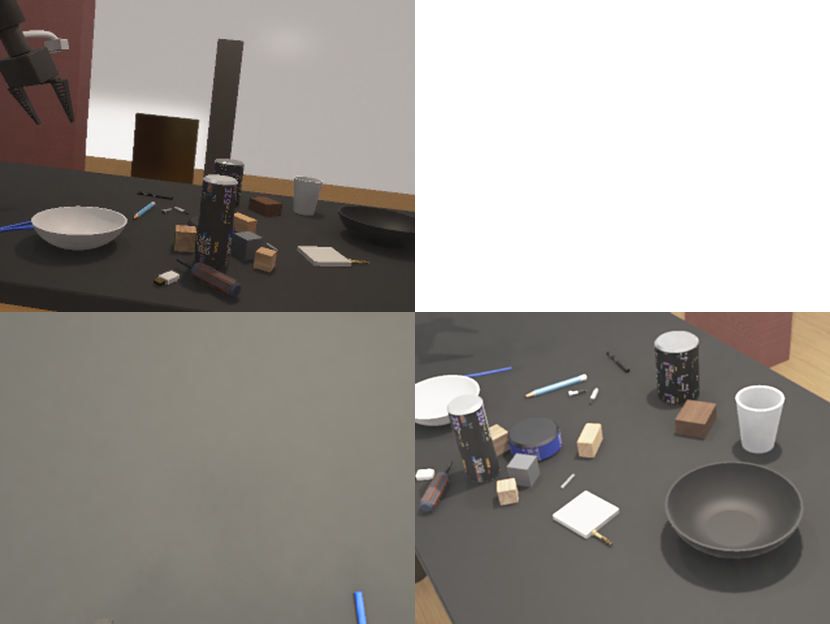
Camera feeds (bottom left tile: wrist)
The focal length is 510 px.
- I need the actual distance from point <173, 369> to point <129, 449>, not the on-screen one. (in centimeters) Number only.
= 5.9
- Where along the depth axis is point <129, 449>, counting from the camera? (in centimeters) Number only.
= 31.9
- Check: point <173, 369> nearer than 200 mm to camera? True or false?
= false
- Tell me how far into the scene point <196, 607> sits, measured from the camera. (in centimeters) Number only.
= 31.0
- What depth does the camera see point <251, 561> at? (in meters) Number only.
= 0.317
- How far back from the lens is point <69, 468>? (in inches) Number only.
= 12.4
